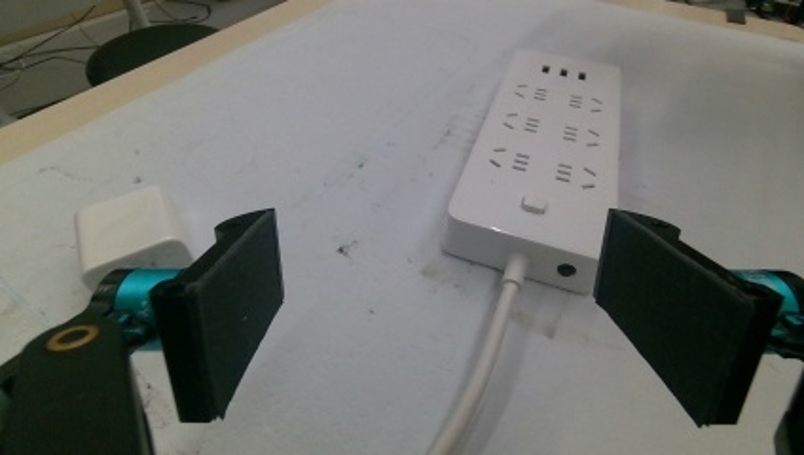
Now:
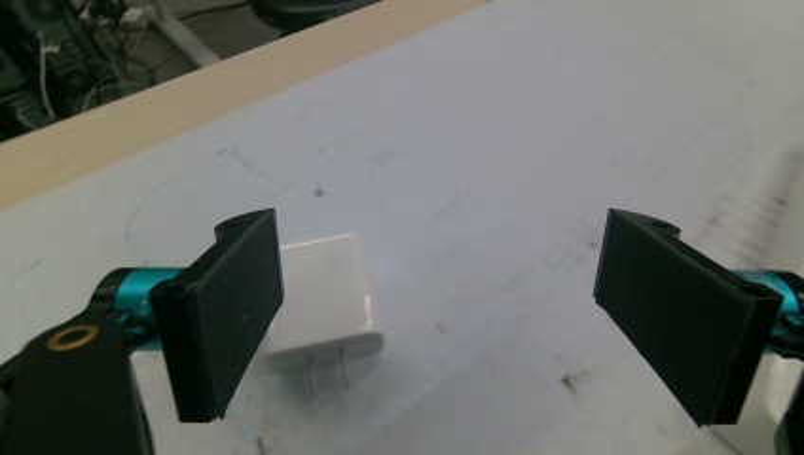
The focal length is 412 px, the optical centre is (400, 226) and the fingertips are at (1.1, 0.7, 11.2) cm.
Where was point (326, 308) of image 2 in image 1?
[132, 235]
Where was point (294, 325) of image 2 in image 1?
[104, 250]
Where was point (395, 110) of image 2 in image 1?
[203, 113]
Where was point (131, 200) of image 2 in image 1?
out of view
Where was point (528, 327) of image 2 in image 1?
[311, 225]
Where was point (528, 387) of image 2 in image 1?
[312, 260]
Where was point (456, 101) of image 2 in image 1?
[255, 97]
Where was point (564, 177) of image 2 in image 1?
[339, 129]
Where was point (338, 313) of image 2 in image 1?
[142, 236]
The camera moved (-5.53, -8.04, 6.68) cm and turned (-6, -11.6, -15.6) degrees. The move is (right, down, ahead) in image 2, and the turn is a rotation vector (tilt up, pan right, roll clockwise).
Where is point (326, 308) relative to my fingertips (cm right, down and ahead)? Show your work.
Match in image 1: (132, 235)
Lens distortion: small
With the camera's turn undone = (132, 235) rotated by (6, 11.6, 15.6) degrees = (247, 138)
Parallax in y = 138 - 308 = -170 px
Pixels from centre = 138 - 226 = -88 px
Depth = (focal length × move down - pixels from centre × move ahead) / parallax = (412 × (-8.04) - (-88) × 6.68) / (-170) = (-3312.48 - (-587.84)) / (-170) = -2724.64 / (-170) = 16.0 cm
Right of the camera = (x - centre x) × depth / focal length = (326 - 400) × 16.0 / 412 = -2.9 cm
Down from the camera = (y - centre y) × depth / focal length = (308 - 226) × 16.0 / 412 = 3.2 cm
Offset = (right, down, depth) - fingertips = (-2.9, 3.2, 16.0) - (1.1, 0.7, 11.2) = (-4.0, 2.5, 4.8) cm
Would the fingertips close on that exact spot? no
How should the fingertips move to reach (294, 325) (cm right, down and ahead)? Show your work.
Match in image 1: (104, 250)
Lens distortion: small
With the camera's turn undone = (104, 250) rotated by (6, 11.6, 15.6) degrees = (222, 145)
Parallax in y = 145 - 325 = -180 px
Pixels from centre = 145 - 226 = -81 px
Depth = (focal length × move down - pixels from centre × move ahead) / parallax = (412 × (-8.04) - (-81) × 6.68) / (-180) = (-3312.48 - (-541.08)) / (-180) = -2771.4 / (-180) = 15.4 cm
Right of the camera = (x - centre x) × depth / focal length = (294 - 400) × 15.4 / 412 = -4.0 cm
Down from the camera = (y - centre y) × depth / focal length = (325 - 226) × 15.4 / 412 = 3.7 cm
Offset = (right, down, depth) - fingertips = (-4.0, 3.7, 15.4) - (1.1, 0.7, 11.2) = (-5.1, 3.0, 4.2) cm
Would the fingertips close on that exact spot? no
